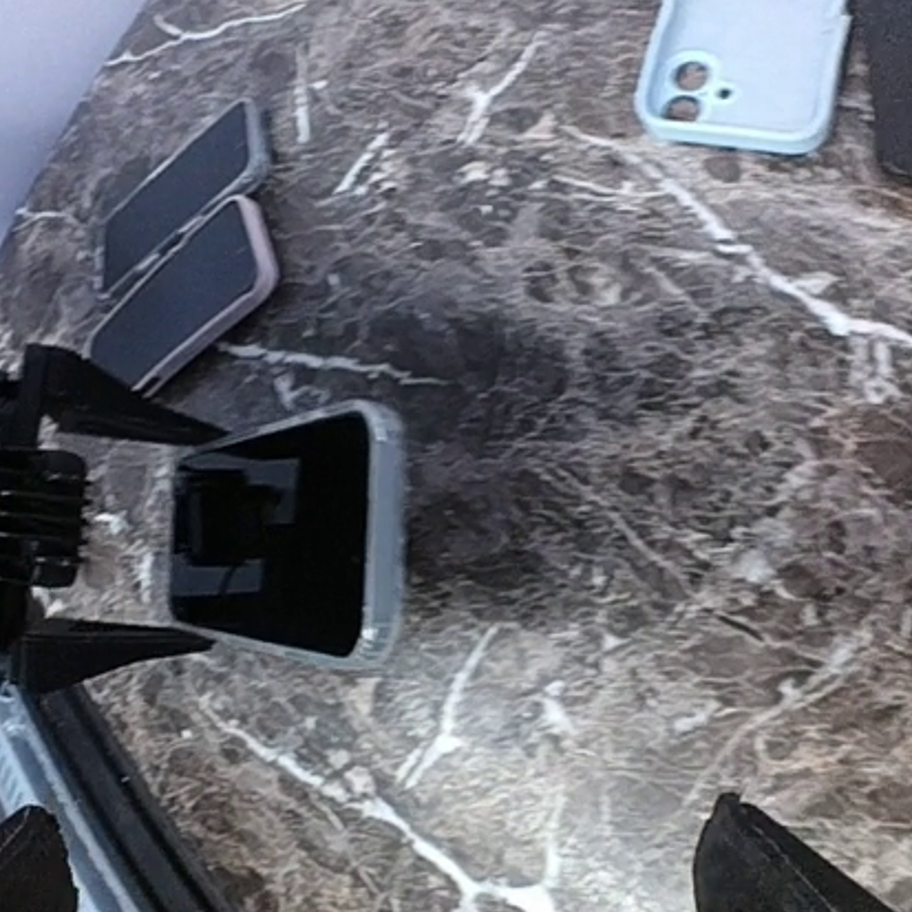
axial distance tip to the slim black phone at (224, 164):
38.1 cm.
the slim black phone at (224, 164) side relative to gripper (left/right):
Left.
